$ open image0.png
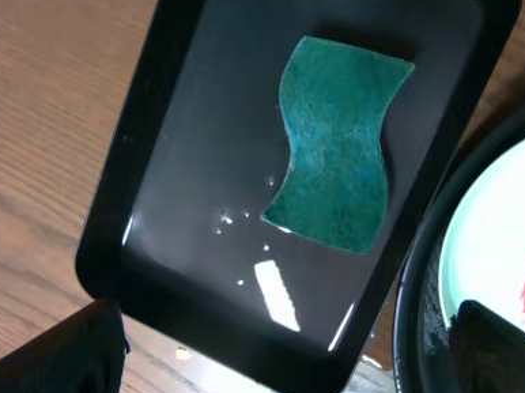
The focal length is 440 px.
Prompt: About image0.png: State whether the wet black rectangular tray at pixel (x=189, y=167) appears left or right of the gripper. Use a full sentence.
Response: The wet black rectangular tray at pixel (x=189, y=167) lies to the gripper's left.

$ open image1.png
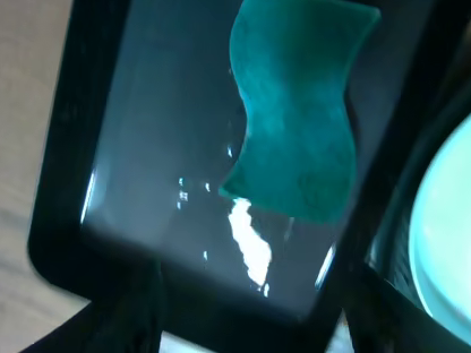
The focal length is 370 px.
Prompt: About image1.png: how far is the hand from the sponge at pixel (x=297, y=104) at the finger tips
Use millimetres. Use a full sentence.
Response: The gap between the jaw tips and the sponge at pixel (x=297, y=104) is about 112 mm.

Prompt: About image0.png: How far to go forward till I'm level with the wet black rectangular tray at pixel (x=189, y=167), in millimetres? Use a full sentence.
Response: Projected onto the approach axis, the distance from the fingertips to the wet black rectangular tray at pixel (x=189, y=167) comes to 201 mm.

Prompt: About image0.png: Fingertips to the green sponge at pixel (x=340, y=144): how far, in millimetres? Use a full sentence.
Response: The green sponge at pixel (x=340, y=144) lies roughly 168 mm from the fingertips.

